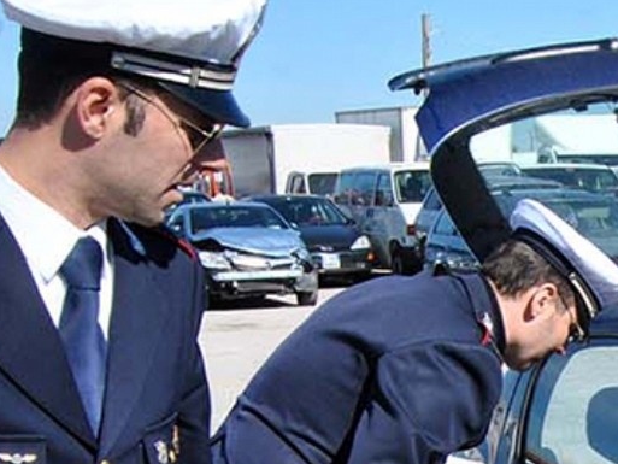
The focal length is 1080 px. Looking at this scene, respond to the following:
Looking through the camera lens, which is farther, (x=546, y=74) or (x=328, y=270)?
(x=328, y=270)

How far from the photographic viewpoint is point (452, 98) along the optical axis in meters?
3.01

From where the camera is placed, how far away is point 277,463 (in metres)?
2.52

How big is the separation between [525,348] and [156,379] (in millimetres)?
1124

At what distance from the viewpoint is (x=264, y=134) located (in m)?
27.6

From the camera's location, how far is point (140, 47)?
1479mm

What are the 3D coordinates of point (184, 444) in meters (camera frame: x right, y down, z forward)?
(-0.20, 0.35, 1.77)

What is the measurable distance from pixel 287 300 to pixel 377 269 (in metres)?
2.62

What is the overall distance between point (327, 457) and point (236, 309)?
39.9 feet

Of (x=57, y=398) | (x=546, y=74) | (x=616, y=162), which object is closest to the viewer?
(x=57, y=398)

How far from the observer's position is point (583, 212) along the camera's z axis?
3293 millimetres

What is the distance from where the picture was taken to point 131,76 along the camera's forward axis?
1485mm

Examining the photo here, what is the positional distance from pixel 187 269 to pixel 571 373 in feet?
5.18

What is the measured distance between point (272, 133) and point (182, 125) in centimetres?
2575

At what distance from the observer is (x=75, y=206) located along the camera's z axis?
4.97 feet

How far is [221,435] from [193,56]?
4.45 ft

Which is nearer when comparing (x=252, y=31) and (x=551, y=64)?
(x=252, y=31)

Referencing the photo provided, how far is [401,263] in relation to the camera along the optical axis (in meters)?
16.9

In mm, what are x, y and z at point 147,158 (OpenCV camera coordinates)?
(-226, -103, 1509)

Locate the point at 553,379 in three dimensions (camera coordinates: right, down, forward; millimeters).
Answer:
(693, 417, 3082)

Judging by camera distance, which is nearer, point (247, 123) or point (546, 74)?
point (247, 123)

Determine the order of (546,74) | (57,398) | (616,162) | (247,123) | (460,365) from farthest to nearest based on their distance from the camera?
(616,162), (546,74), (460,365), (247,123), (57,398)

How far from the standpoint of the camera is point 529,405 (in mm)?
3110
